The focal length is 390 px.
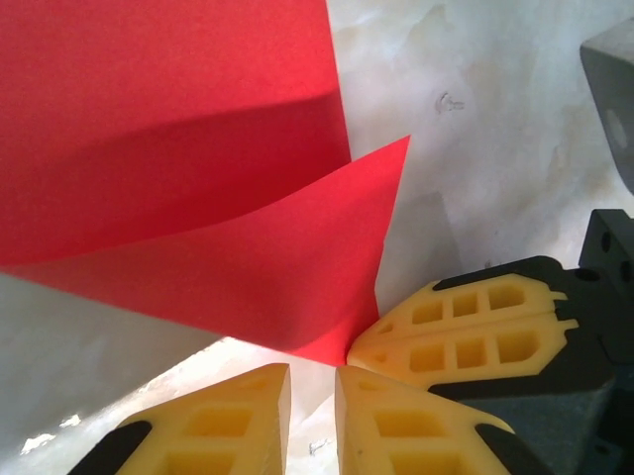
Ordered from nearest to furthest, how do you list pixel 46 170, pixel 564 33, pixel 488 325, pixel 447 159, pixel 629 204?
pixel 46 170 → pixel 488 325 → pixel 447 159 → pixel 564 33 → pixel 629 204

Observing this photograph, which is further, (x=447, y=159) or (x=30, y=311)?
(x=447, y=159)

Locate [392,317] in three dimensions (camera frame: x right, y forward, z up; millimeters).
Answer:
(27, 126, -25)

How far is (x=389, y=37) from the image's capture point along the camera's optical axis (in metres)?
0.117

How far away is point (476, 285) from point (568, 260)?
0.112 m

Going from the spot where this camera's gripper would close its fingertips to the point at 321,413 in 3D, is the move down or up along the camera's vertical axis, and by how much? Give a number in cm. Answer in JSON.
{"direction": "down", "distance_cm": 2.5}

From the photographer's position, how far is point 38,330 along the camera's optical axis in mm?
86

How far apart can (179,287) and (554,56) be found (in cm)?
17.2

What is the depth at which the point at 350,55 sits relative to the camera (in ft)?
0.367

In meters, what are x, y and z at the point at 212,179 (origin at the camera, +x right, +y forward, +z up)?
(-0.025, 0.099, 0.016)

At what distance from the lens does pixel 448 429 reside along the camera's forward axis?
0.062 metres

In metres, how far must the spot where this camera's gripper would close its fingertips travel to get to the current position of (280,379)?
0.016

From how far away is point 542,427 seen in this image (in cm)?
8.3

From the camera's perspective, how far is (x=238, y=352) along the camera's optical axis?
0.113 metres

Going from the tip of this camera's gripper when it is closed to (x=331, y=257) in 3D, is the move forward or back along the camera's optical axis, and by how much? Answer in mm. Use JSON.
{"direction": "forward", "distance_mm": 23}

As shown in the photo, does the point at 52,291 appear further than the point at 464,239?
No

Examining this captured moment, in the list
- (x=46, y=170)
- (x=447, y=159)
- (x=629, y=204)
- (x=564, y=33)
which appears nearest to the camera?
(x=46, y=170)

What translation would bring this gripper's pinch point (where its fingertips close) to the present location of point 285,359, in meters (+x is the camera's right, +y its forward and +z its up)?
(-0.009, 0.028, -0.003)

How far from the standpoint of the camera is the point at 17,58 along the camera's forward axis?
75 millimetres

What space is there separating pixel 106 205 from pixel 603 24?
0.708 feet

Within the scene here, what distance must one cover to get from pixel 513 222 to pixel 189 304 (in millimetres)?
138

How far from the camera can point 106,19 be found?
81 millimetres

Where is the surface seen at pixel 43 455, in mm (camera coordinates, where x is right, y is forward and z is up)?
(-64, 92, -51)

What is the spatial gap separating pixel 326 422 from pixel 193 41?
0.403 feet

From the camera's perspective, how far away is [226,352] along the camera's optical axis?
111 millimetres

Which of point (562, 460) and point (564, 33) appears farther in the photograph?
point (564, 33)
